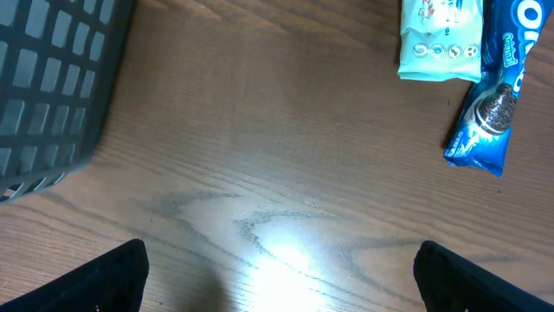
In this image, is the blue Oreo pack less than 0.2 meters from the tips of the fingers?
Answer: Nope
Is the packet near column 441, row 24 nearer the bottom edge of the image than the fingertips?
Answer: Nope
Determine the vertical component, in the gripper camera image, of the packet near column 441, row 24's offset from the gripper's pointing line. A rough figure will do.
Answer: Up by 0.07 meters
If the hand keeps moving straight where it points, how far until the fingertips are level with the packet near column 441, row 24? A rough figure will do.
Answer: 0.21 meters
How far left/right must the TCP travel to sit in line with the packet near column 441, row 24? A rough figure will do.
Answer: Right by 0.15 meters
